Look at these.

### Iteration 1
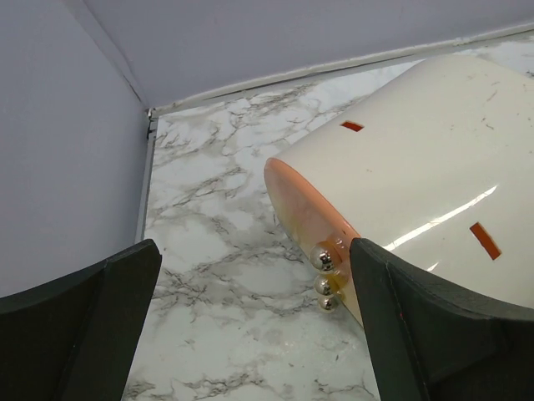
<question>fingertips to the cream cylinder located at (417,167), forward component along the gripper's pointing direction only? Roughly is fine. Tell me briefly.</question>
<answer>64mm along the approach axis.</answer>
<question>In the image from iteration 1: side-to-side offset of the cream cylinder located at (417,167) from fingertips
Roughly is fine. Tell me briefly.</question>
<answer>About 99mm to the right, I think.</answer>

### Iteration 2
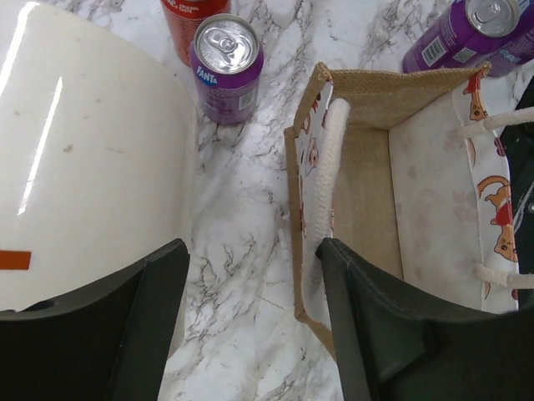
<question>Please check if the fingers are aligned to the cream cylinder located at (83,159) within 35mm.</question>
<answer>No.</answer>

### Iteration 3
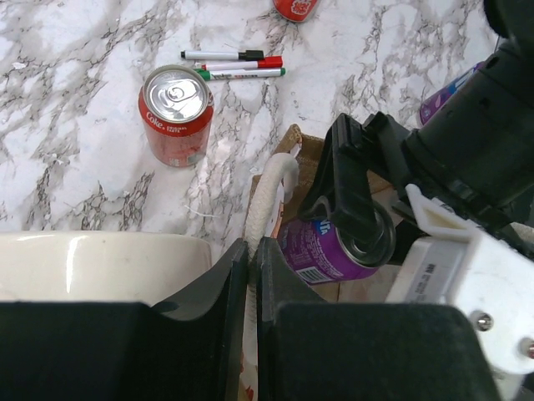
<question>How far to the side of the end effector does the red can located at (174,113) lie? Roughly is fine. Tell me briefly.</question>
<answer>Should be 71mm to the left.</answer>
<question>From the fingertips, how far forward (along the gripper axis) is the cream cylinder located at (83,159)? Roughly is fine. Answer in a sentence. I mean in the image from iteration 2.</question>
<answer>The cream cylinder located at (83,159) is 24mm ahead.</answer>

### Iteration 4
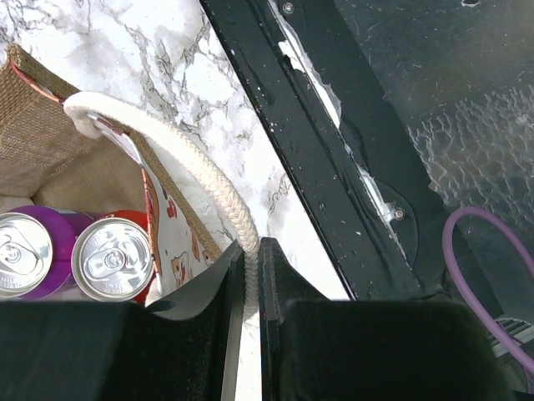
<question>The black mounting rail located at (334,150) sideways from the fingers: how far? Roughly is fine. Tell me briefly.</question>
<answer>About 74mm to the right.</answer>
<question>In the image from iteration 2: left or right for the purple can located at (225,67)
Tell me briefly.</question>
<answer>Left!</answer>
